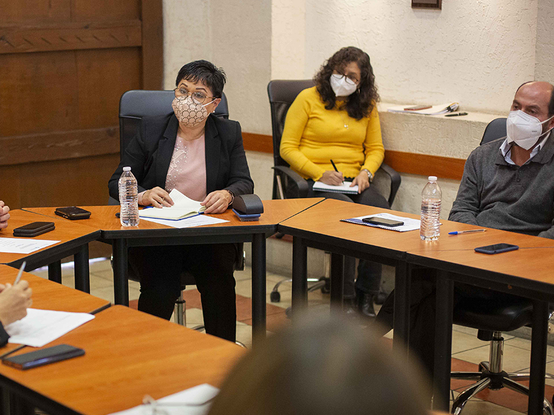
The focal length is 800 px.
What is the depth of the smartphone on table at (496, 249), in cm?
256.4
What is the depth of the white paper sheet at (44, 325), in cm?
196.5
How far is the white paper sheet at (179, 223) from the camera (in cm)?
303.1
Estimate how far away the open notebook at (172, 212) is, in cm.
317.4
